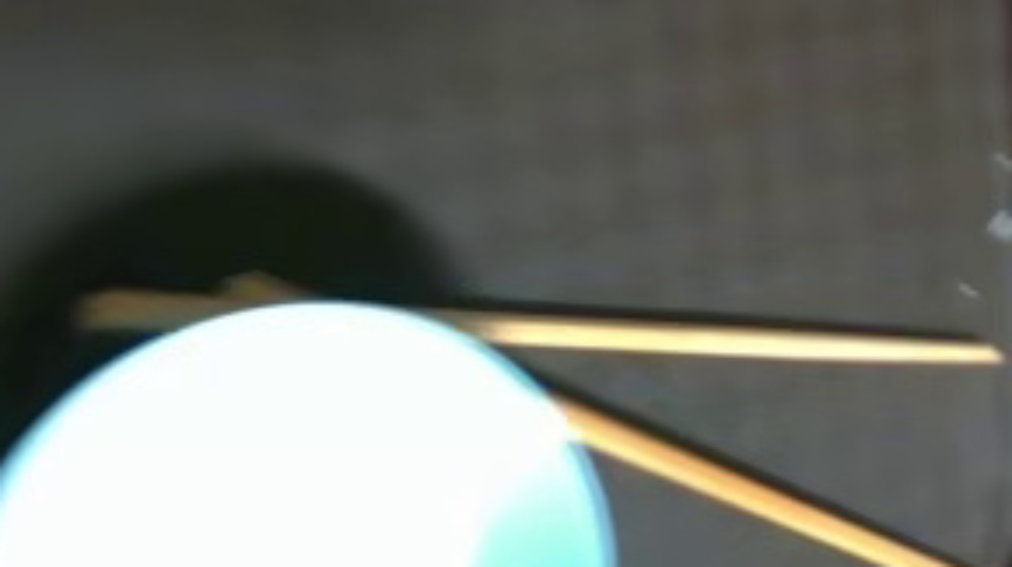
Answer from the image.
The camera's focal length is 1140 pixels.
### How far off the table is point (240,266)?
0.000 metres.

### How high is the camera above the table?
0.246 metres.

